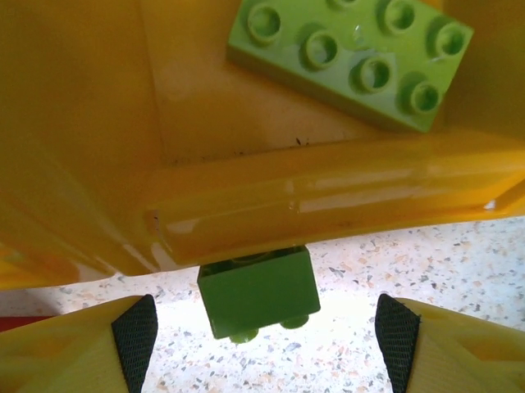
If someone slid the long green brick located at (353, 57) over to the yellow bin located at (328, 197), would it travel up or down in the frame?

Down

To line up with the long green brick located at (353, 57), should the gripper head left or head right?

Right

Should the gripper move right or left so that it ends up closer to the yellow bin located at (328, 197)?

Right

